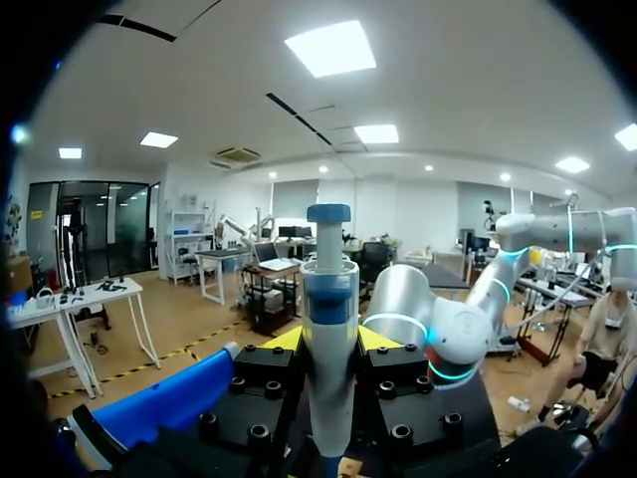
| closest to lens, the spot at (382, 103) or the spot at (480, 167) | The spot at (382, 103) |
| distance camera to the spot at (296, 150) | 3.7 m |
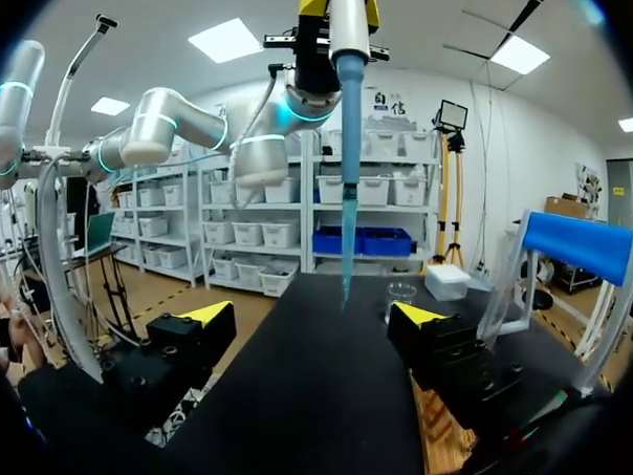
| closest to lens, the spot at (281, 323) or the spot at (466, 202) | The spot at (281, 323) |
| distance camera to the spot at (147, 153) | 0.4 m |
